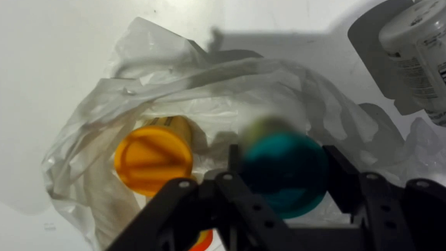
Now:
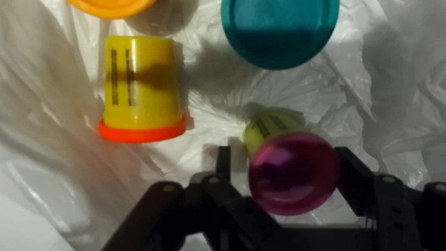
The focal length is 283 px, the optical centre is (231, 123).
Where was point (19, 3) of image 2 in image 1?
[93, 179]
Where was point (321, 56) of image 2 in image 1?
hidden
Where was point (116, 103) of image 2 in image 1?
hidden
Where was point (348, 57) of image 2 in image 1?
hidden
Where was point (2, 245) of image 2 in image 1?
out of view
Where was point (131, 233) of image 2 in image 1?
on the gripper
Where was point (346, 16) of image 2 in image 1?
hidden
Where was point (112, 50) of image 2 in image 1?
hidden
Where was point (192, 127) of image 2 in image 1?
hidden
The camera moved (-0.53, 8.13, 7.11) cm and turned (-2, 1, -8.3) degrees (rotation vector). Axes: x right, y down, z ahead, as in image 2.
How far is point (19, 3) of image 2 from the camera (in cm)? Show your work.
Same point in image 1: (93, 179)
Lens distortion: small
Corrected for the turn = (93, 179) rotated by (2, -1, 8.3) degrees = (82, 148)
Disparity in y = 148 − 3 = 145 px
Pixels from centre = 148 − 123 = 25 px
Depth = (focal length × move down − pixels from centre × move ahead) / disparity = (283 × 8.13 − 25 × 7.11) / 145 = (2300.79 − 177.75) / 145 = 2123.04 / 145 = 14.6 cm
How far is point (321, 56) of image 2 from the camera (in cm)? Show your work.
Same point in image 1: hidden, so can't triangulate
Depth ≈ 17.4 cm
